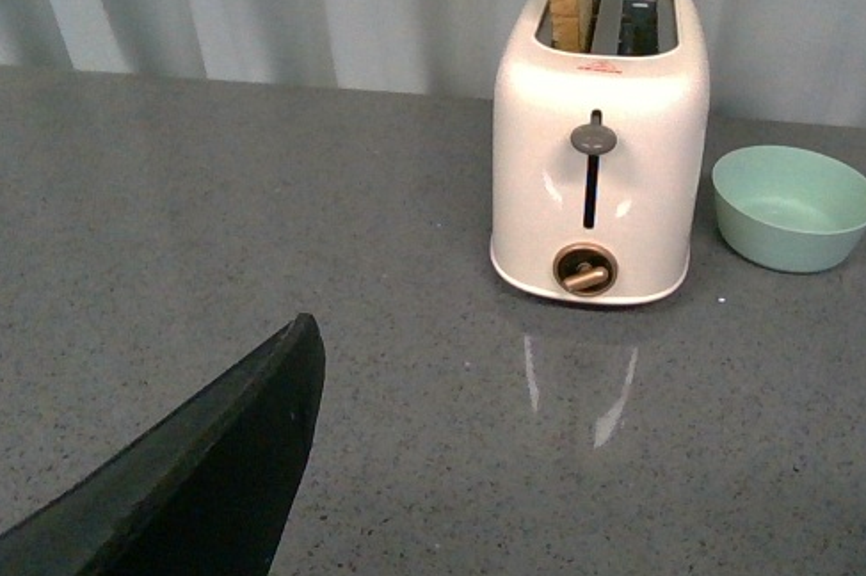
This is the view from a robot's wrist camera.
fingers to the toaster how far approx. 10.8 inches
